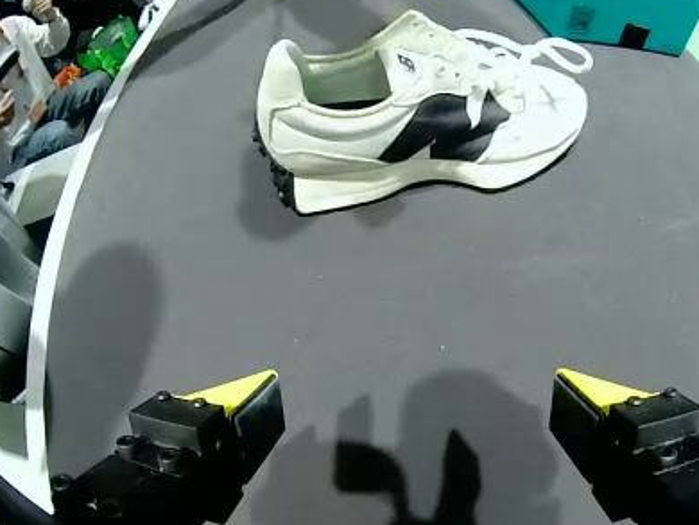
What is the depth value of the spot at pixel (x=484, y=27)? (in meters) 0.424
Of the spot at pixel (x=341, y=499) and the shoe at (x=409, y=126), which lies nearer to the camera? spot at pixel (x=341, y=499)
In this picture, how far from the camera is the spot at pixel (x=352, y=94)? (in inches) 11.3
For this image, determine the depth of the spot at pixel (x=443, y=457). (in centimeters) 21.0
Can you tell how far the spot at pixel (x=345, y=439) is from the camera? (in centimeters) 22.3
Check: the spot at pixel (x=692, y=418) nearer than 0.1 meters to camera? Yes
